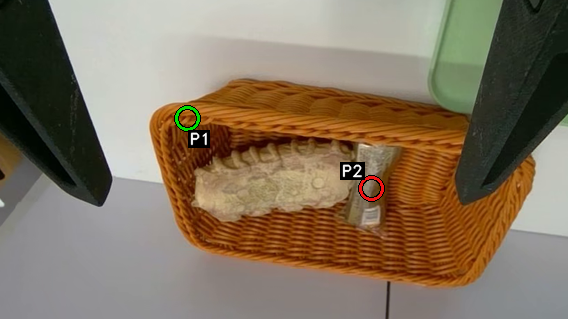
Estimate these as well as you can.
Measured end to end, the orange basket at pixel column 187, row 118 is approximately 11.6 in.
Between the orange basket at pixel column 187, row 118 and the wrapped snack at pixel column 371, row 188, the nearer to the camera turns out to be the orange basket.
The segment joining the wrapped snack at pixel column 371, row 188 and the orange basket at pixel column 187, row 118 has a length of 6.8 in.
